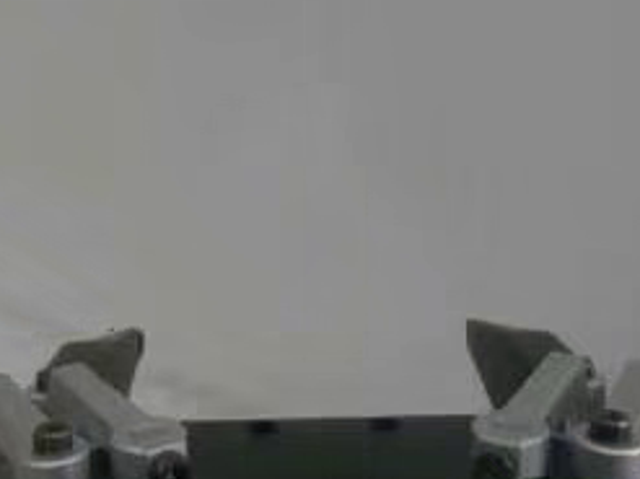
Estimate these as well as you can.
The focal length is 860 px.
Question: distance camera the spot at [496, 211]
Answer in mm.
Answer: 419mm

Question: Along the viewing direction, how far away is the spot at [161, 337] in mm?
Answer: 512mm

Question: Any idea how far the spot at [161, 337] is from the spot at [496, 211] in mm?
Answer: 215mm

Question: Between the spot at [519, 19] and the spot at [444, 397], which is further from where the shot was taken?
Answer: the spot at [444, 397]

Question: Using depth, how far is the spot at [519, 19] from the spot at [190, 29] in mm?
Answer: 162mm

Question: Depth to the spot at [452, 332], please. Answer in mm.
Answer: 454mm

